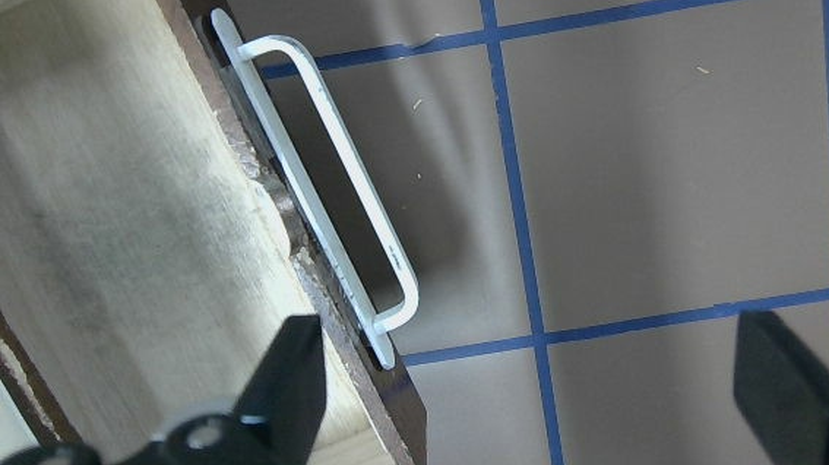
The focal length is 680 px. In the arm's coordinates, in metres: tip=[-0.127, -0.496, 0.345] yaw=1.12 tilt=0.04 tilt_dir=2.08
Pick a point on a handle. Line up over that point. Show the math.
Handle: pixel (241, 53)
Going straight down, the gripper lands at: (496, 130)
Gap right in the picture ~ -0.126 m
Gap up in the picture ~ 0.061 m
Picture right, in the arm's axes = (cos(yaw), sin(yaw)) = (cos(1.12), sin(1.12)) = (0.436, 0.900)
Picture up, in the arm's axes = (-sin(yaw), cos(yaw)) = (-0.900, 0.436)
Move = gap right * picture right + gap up * picture up = -0.126 * (0.436, 0.900) + 0.061 * (-0.900, 0.436) = (-0.110, -0.087) m
Goal = tip + move = (-0.127, -0.496) + (-0.110, -0.087) = (-0.237, -0.583) m
Length of the move = sqrt((-0.110)**2 + (-0.087)**2) = 0.140 m
Lined up to begin with (within 0.02 m)? 0.140 >= 0.02, so no
